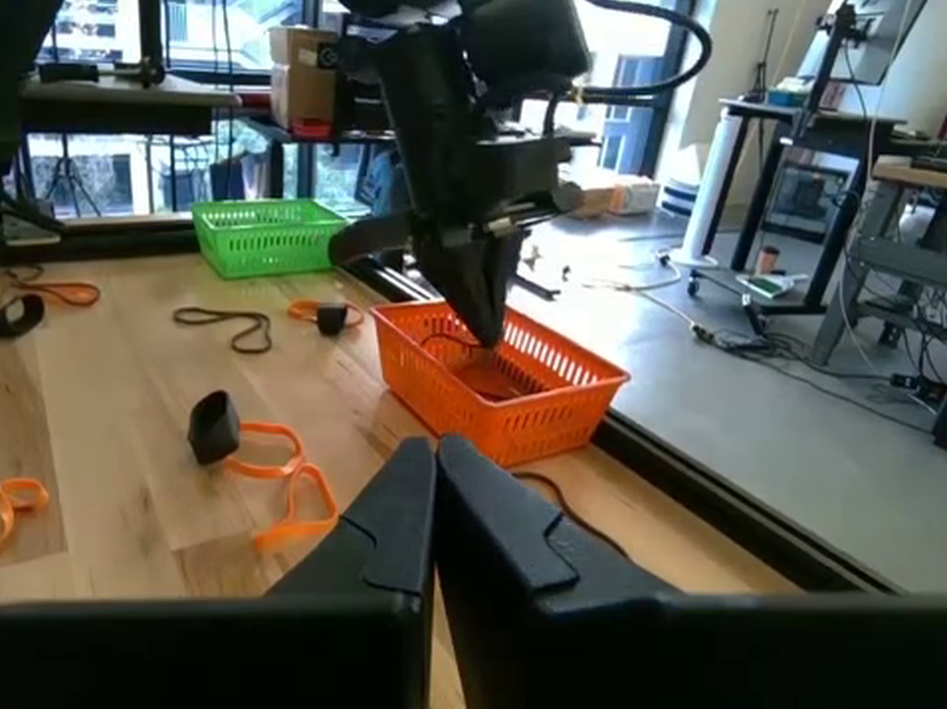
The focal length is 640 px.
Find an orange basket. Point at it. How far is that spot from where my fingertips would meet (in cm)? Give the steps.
Where the fingertips would meet: at (442, 461), depth ≈ 10.9 cm
Orange basket: at (535, 418), depth ≈ 37.5 cm
Forward = object depth - fingertip depth = 37.5 - 10.9 = 26.6 cm
Right of the fingertips ≈ 8.1 cm
Down from the fingertips ≈ 2.0 cm
Total distance = √(forward² + right² + down²) = √(26.6² + 8.1² + 2.0²) = 27.9 cm
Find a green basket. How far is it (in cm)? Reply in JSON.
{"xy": [262, 236], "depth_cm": 65.2}
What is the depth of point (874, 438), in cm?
219.8
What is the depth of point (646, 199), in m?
5.147
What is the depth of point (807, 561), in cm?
32.0
